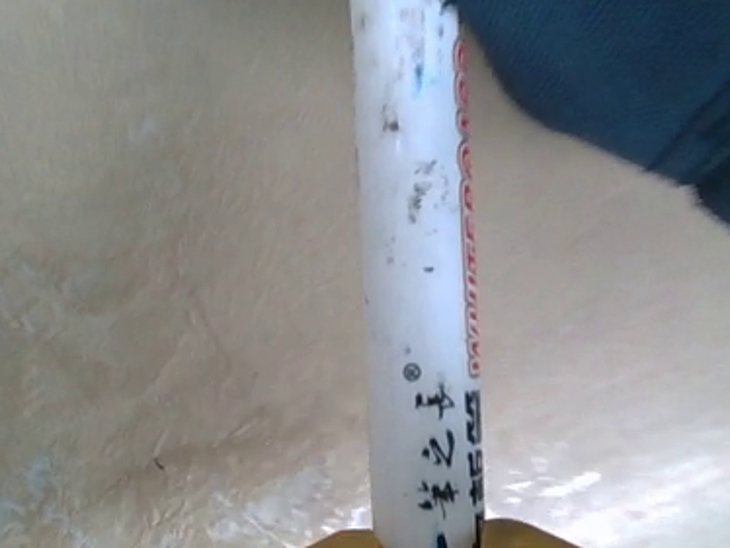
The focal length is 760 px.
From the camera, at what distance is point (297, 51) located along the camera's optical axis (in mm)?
142

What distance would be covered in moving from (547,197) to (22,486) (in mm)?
110

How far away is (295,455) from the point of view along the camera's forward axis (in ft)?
0.470

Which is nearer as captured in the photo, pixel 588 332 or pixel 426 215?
pixel 426 215

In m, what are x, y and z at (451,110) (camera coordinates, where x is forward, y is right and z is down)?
(0.079, 0.009, -0.017)

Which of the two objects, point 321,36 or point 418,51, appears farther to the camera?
point 321,36

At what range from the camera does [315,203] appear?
143mm

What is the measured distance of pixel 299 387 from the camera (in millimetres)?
143

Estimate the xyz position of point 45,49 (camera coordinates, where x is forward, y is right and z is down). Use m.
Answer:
(0.136, -0.055, -0.039)

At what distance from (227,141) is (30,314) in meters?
0.046

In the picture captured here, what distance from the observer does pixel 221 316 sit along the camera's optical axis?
14.1cm

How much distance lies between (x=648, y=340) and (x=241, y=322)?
0.082 m

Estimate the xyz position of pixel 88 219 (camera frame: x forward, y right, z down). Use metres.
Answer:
(0.138, -0.048, -0.010)

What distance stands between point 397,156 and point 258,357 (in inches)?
2.87

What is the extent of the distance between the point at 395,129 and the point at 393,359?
0.078 ft

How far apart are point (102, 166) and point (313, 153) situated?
0.037m

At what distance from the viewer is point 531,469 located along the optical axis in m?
0.150

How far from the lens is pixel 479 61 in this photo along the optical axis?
14.6cm

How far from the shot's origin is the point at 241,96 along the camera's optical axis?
0.141m

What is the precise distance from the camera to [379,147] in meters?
0.079

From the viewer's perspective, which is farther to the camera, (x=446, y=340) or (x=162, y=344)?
(x=162, y=344)
